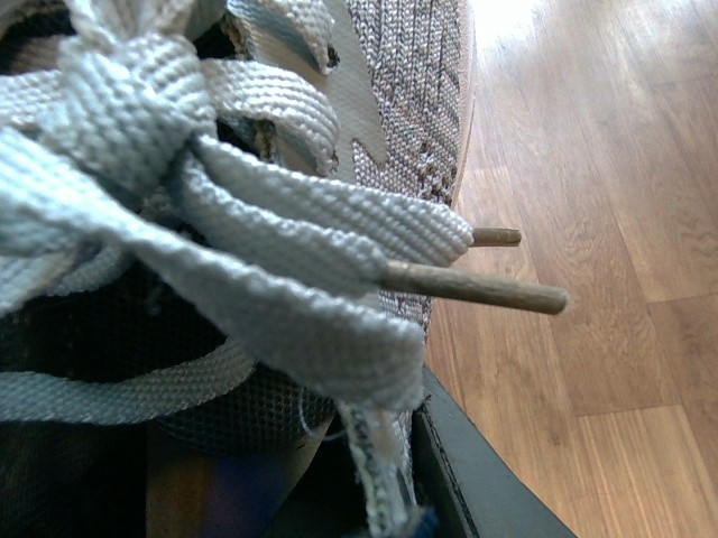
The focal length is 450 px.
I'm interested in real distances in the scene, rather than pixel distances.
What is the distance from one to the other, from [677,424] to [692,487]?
2.48 inches

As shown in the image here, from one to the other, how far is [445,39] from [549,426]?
493mm

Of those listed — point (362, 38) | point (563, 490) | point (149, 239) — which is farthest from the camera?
point (563, 490)

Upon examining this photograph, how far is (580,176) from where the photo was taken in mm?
596

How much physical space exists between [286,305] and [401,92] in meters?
0.057

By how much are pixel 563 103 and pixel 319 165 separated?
26.77 inches

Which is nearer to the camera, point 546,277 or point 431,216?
point 431,216

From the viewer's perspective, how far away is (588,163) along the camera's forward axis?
602 mm

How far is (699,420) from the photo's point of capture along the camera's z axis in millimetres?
491

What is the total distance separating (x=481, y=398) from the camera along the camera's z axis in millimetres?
514

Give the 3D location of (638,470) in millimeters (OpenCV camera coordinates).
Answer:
(303, 212, 479)

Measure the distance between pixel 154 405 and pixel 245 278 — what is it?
0.029 meters

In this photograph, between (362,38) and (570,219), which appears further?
(570,219)

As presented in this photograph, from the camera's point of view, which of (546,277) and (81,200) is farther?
(546,277)

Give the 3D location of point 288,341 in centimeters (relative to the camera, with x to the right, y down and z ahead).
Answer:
(-1.0, 0.9, 6.3)

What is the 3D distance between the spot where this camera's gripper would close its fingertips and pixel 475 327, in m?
0.463

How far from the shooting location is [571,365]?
0.518 m

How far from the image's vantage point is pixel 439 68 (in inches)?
4.10

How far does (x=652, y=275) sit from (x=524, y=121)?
26.7cm

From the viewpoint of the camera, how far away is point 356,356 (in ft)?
0.205

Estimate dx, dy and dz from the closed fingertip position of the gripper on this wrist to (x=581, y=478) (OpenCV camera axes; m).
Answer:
(0.234, 0.199, 0.380)

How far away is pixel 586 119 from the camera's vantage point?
24.67 inches

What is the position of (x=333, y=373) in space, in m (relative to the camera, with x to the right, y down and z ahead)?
(-0.004, 0.014, 0.063)

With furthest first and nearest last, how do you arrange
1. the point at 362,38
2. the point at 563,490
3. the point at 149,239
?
1. the point at 563,490
2. the point at 362,38
3. the point at 149,239

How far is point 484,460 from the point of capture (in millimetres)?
67

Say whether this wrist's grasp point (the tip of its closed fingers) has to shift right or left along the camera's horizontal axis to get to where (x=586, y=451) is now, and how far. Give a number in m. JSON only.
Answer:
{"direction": "right", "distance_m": 0.243}

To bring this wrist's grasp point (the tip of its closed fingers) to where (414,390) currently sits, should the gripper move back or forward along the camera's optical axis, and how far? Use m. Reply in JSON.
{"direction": "back", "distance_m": 0.034}
